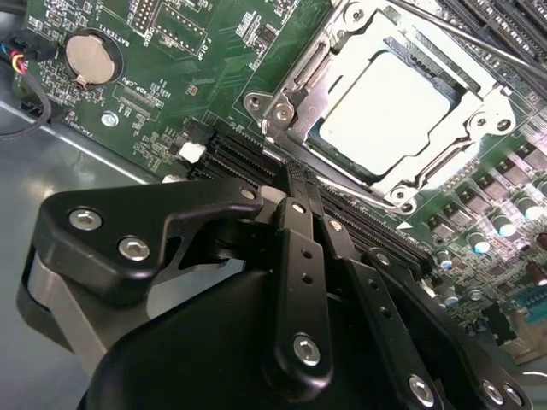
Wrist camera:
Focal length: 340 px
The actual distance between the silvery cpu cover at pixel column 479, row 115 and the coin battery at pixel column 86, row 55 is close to 16.3 cm.
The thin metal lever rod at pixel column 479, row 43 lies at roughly 12.7 cm from the camera.
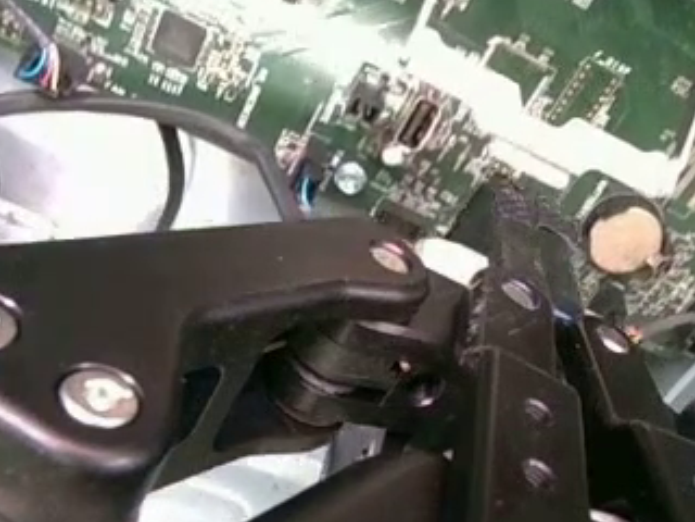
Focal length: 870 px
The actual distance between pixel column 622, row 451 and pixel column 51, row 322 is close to 6.4 cm.
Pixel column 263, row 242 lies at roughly 10.5 cm from the camera.
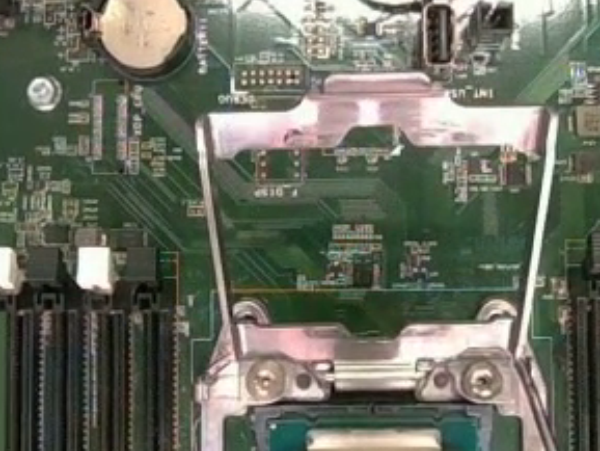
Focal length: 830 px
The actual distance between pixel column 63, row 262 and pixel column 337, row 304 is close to 5.9 cm.
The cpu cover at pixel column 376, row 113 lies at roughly 18.1 cm from the camera.
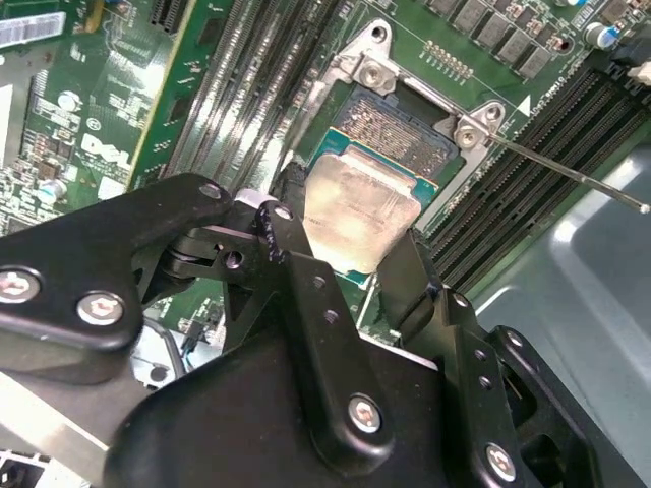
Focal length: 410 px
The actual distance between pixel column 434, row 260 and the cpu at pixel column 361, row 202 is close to 7.7 cm.
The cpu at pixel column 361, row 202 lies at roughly 14.3 cm from the camera.
